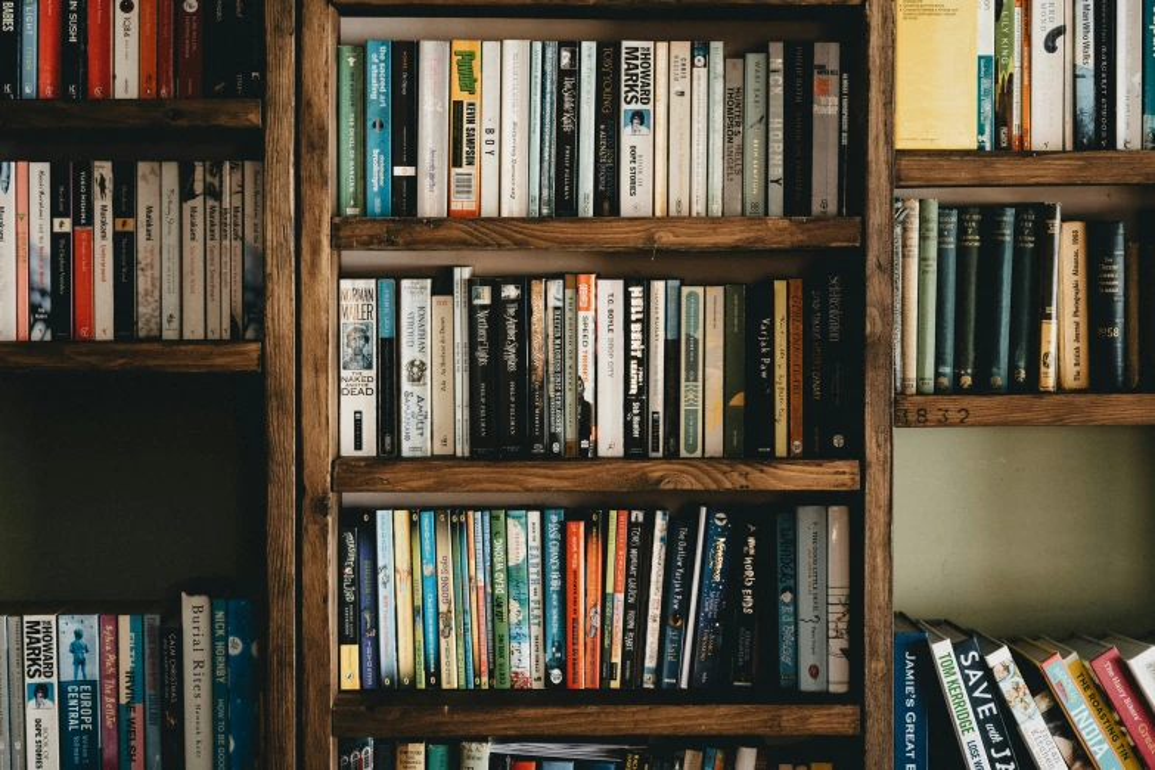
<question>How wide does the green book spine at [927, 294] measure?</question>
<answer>2 centimetres.</answer>
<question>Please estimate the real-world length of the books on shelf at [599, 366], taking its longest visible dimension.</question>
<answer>57 centimetres.</answer>
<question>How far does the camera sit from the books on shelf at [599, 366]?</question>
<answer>134 centimetres.</answer>
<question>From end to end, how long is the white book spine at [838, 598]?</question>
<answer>20 centimetres.</answer>
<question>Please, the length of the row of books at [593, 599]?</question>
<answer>57 centimetres.</answer>
